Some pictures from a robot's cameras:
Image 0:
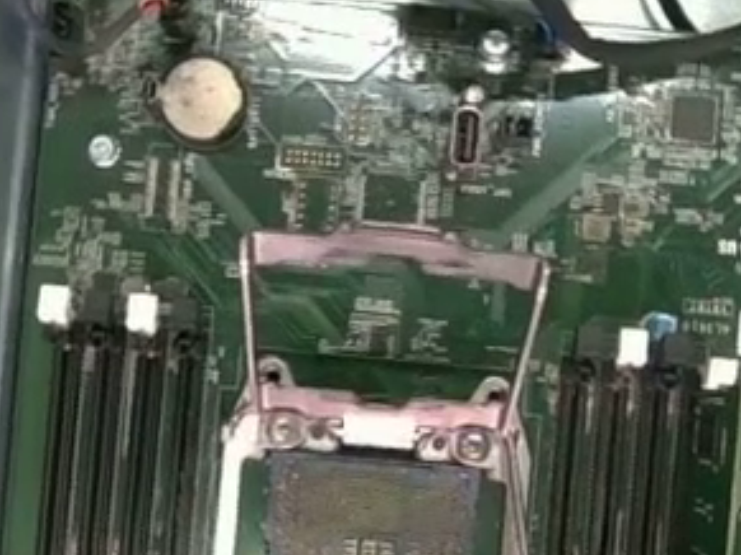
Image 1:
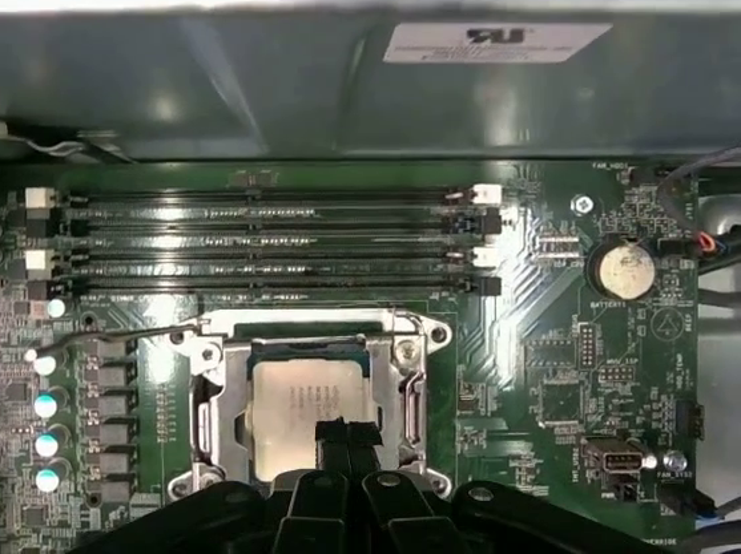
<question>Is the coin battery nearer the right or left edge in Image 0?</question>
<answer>left</answer>
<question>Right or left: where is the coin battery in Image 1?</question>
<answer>right</answer>
